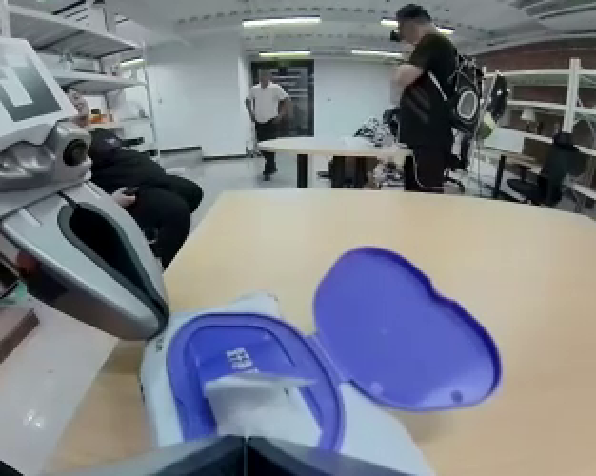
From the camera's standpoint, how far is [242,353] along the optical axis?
0.134 metres

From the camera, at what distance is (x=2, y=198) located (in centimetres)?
10.3

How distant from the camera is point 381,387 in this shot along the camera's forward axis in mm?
122

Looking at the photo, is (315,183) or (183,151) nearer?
(315,183)

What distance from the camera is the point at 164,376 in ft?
0.410

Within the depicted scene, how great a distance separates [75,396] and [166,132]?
5.748m

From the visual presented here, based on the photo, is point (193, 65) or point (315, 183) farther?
point (193, 65)

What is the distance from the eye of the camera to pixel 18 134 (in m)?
0.106

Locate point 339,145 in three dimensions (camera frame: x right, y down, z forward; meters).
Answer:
(0.257, -0.557, 1.757)

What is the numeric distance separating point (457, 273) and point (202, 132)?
608.3 cm

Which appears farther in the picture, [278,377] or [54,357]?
[54,357]

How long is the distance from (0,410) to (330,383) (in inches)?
61.94

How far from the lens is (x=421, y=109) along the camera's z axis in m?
1.618

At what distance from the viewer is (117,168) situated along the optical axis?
147.2cm

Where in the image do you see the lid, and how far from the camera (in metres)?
(408, 328), 0.147 metres

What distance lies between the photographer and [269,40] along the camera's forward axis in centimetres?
532.8

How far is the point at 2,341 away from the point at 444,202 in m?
1.984

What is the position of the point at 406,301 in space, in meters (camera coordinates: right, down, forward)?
(0.063, 0.035, 0.161)
